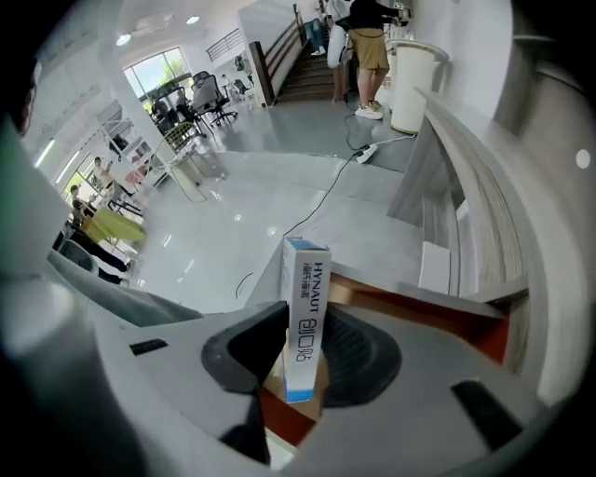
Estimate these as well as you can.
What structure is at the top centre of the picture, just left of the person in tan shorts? It is a staircase with a dark railing.
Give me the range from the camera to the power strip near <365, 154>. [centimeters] ~70.2 cm
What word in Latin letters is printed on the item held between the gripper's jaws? HYNAUT
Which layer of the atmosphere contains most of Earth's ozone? The stratosphere
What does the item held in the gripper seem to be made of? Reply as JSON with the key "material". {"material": "cardboard"}
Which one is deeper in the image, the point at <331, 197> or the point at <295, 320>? The point at <331, 197>
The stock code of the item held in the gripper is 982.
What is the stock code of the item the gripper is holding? The stock code of the held item is 982.
